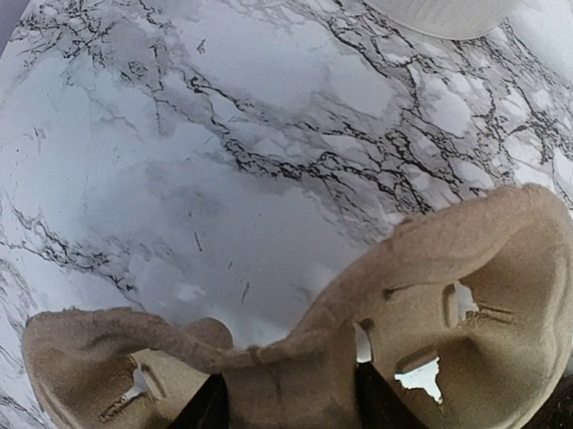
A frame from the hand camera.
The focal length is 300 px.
Question: Estimate depth: point (x=101, y=73). (Unit: m)
Answer: 0.126 m

Question: Does point (x=458, y=315) lie farther from the camera than point (x=36, y=260)?
Answer: no

Question: does point (x=337, y=89) exceed 0.08 m in distance from the camera
Answer: yes

Question: Now find how far point (x=337, y=89) is from point (x=167, y=208). (Unit: m)
Answer: 0.092 m

